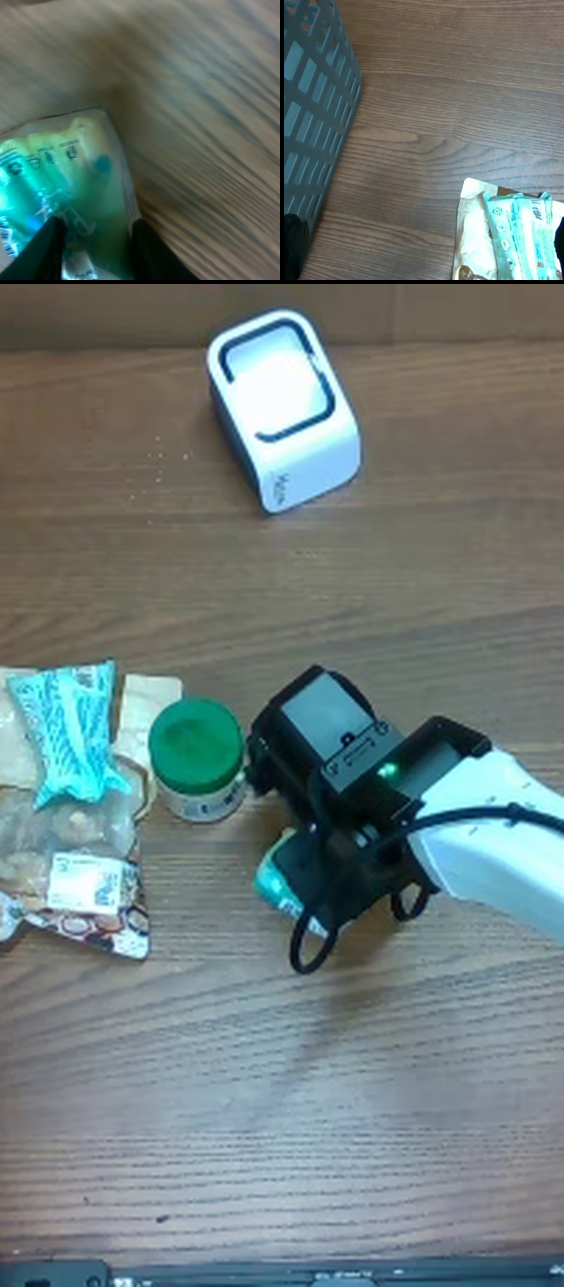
Under 4 cm from the camera, the crumpled green packet at pixel (x=53, y=183)? no
Tell me if pixel (x=202, y=123) is beyond 7 cm from the camera. yes
Farther one, pixel (x=216, y=255) or pixel (x=80, y=89)? pixel (x=216, y=255)
